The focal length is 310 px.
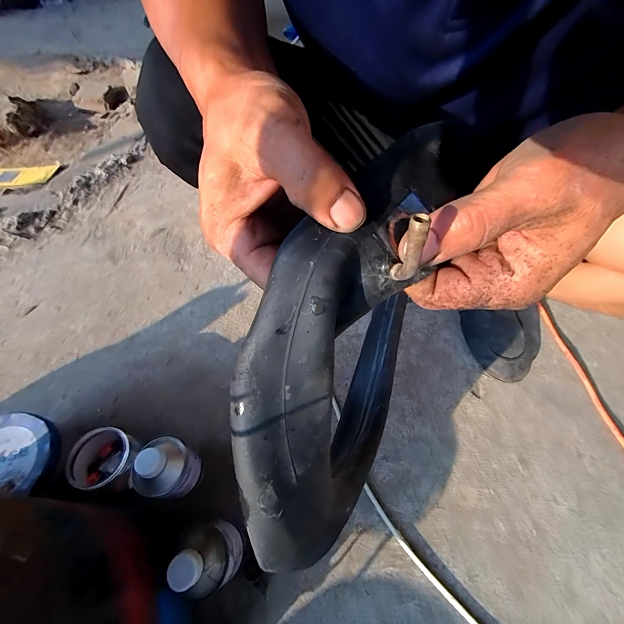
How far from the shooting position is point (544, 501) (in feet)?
1.359

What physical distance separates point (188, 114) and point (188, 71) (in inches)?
4.43

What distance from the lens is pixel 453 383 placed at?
50.4 cm

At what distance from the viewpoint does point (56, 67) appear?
126.2 centimetres

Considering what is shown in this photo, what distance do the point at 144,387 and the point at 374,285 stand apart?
49.0cm

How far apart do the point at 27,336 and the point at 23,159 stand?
0.682 metres

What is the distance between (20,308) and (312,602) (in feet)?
2.261

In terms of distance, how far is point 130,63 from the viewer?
1286 millimetres

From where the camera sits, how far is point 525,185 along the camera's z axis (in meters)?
0.119

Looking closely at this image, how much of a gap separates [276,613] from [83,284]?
2.104 ft

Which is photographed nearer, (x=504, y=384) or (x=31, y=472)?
(x=31, y=472)

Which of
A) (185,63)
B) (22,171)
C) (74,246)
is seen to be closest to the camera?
(185,63)

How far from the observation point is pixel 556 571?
1.229 ft

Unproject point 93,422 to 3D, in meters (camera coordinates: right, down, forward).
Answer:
(-0.338, 0.170, 0.473)

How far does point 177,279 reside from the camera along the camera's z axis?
25.06 inches

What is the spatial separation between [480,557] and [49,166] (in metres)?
1.298

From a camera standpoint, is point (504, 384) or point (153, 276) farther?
point (153, 276)

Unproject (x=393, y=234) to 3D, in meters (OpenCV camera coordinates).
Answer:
(0.039, -0.037, 0.145)

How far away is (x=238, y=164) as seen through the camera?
0.147 metres

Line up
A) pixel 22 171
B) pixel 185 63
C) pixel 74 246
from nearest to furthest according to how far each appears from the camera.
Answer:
pixel 185 63, pixel 74 246, pixel 22 171

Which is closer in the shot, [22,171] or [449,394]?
[449,394]

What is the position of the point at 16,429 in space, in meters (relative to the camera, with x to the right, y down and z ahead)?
(-0.369, 0.147, 0.382)

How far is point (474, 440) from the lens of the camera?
1.501 ft
